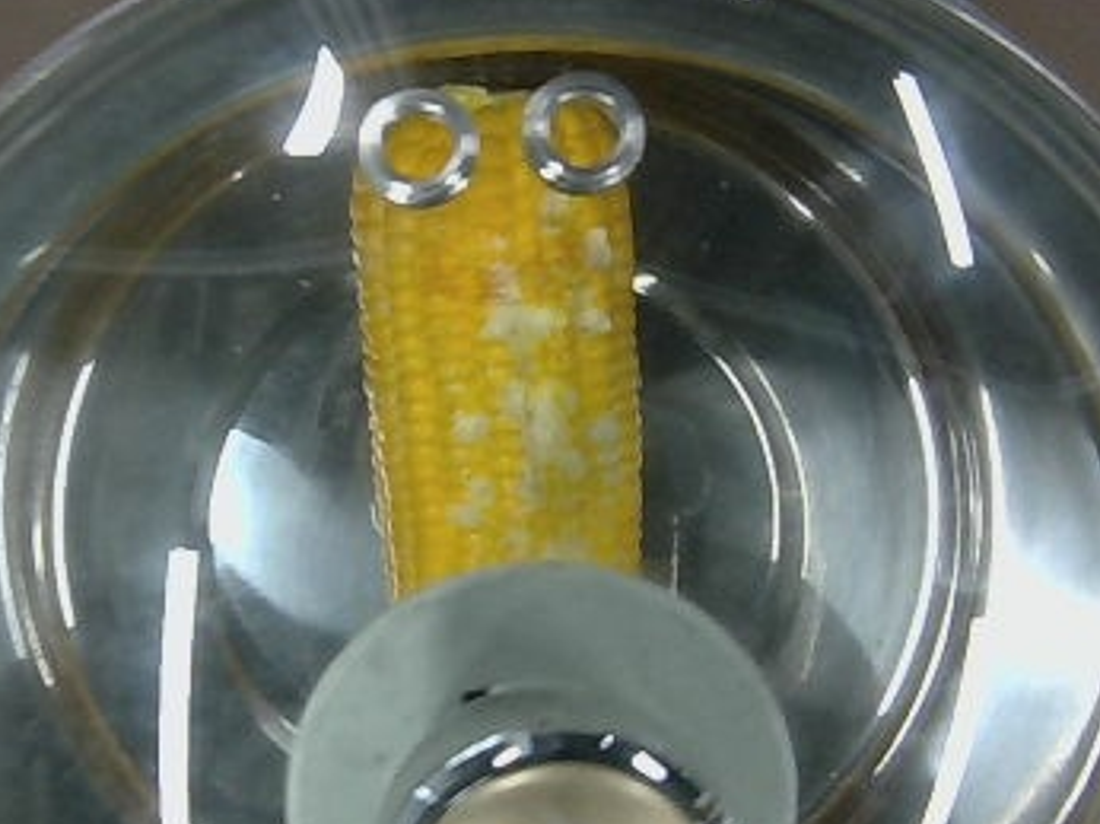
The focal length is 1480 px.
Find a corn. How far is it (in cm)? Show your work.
Location: (497, 294)
Edge pixels: (366, 347), (635, 323)
Span in the image = √((635 - 366)² + (347 - 323)²) = 270 px
Real span ≈ 4.5 cm
Depth = focal length × real span / span in the image = 1480 × 4.5 / 270 = 24.7 cm
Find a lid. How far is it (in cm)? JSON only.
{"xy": [898, 389], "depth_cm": 28.9}
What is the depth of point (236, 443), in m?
0.330
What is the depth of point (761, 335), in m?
0.310
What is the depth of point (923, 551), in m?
0.296
